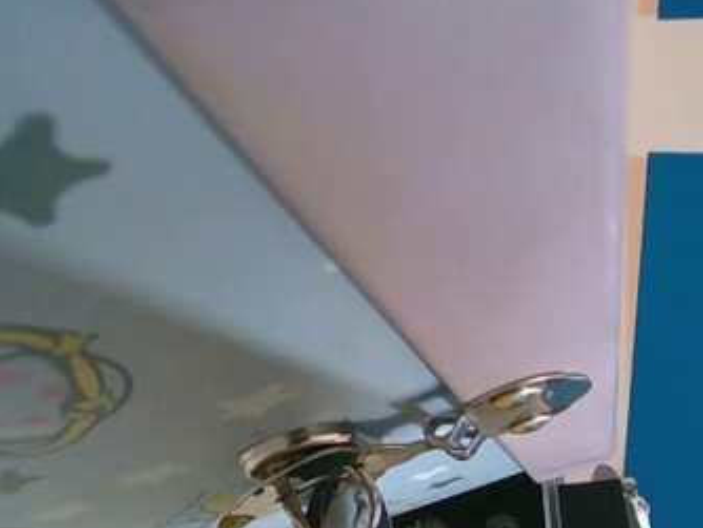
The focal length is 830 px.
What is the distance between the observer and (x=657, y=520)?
0.612 metres

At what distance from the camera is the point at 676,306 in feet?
2.085

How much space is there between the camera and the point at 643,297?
0.643m

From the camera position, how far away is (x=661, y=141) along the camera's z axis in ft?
2.171

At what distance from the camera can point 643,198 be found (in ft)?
2.157

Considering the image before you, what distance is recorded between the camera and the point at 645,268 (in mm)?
647
